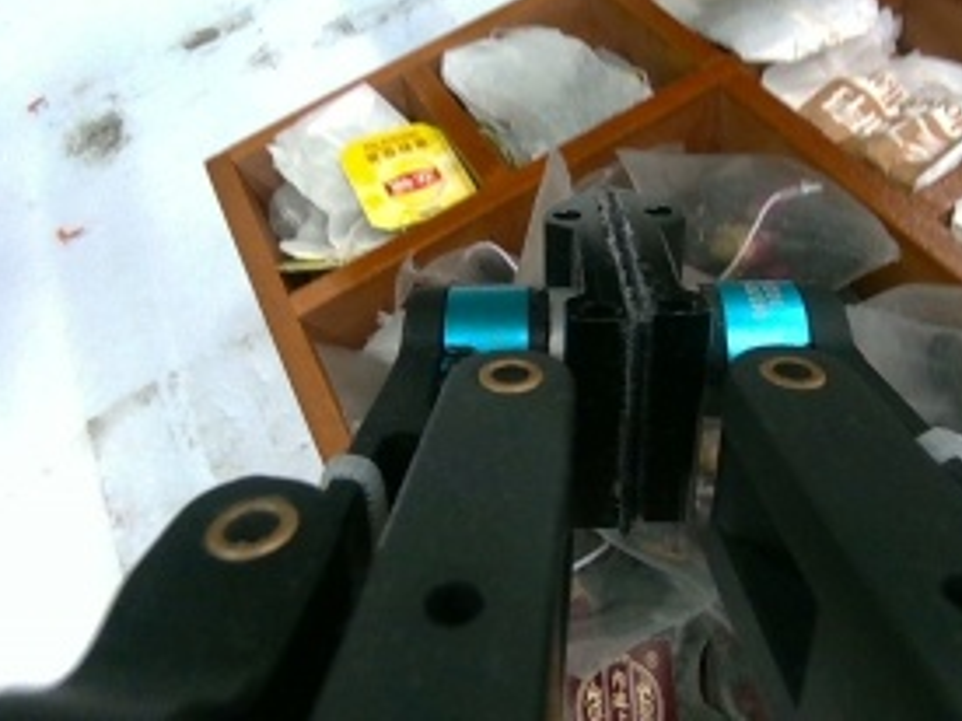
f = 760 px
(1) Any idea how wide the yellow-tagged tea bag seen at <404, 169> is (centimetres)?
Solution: Close to 2.7 cm.
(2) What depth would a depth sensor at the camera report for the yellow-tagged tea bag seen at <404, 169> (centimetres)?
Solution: Somewhere near 19.5 cm.
